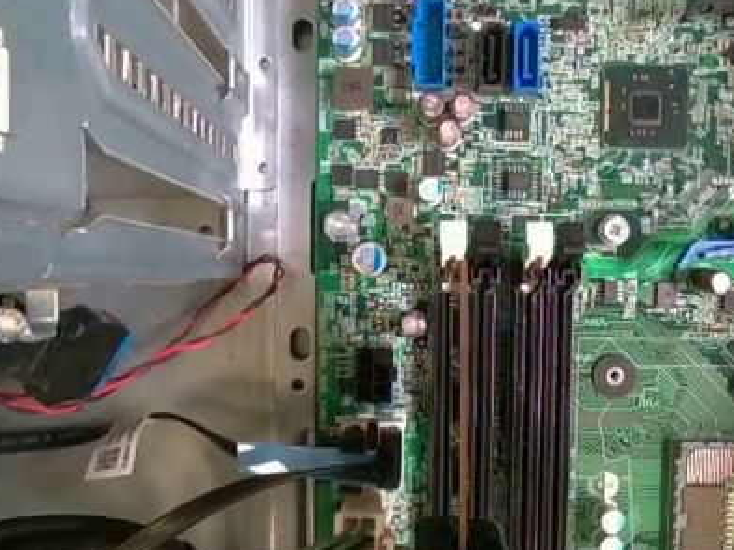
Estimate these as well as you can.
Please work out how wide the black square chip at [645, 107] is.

Roughly 2.3 centimeters.

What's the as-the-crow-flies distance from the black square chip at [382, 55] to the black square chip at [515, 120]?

Roughly 3.8 centimeters.

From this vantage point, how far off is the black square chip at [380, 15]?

Roughly 19.0 centimeters.

